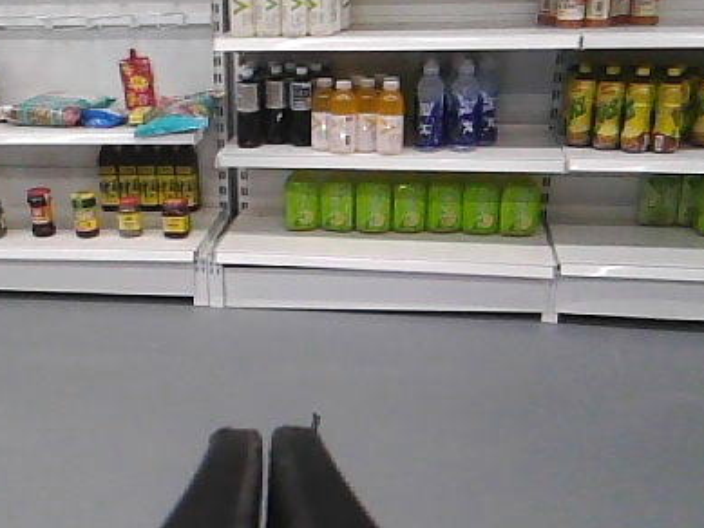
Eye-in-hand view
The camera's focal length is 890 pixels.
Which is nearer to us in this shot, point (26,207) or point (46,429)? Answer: point (46,429)
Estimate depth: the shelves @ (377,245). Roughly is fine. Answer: about 8 feet
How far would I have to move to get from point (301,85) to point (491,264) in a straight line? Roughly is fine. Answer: about 2 feet
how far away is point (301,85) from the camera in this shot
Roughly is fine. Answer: about 8 feet
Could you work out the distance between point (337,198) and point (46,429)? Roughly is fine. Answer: about 3 feet
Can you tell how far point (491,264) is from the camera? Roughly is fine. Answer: about 8 feet
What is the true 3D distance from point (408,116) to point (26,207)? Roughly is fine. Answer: about 4 feet
